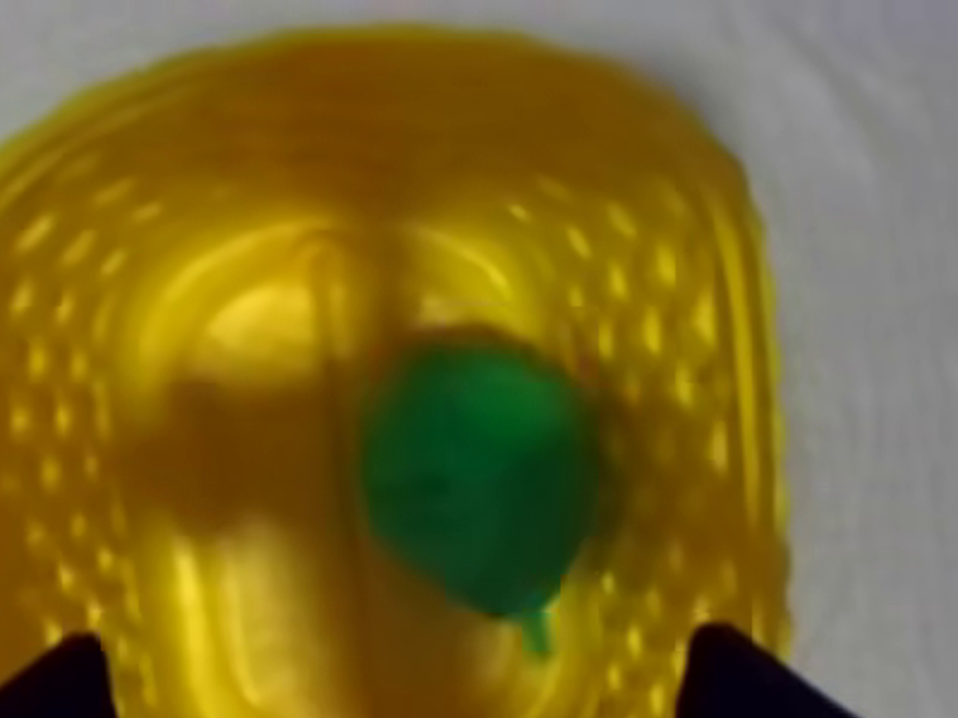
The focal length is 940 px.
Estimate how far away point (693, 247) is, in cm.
19.9
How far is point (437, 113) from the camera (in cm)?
20.7
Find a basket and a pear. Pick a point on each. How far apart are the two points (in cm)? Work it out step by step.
Basket: at (10, 360), depth: about 20.2 cm
Pear: at (484, 475), depth: about 25.6 cm
Difference in the image plane: about 11.6 cm
Depth difference = 25.6 - 20.2 = 5.4 cm
Straight-line distance = sqrt(difference in the image plane^2 + depth difference^2) = sqrt(11.6^2 + 5.4^2) = 12.8 cm
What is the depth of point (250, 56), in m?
0.166
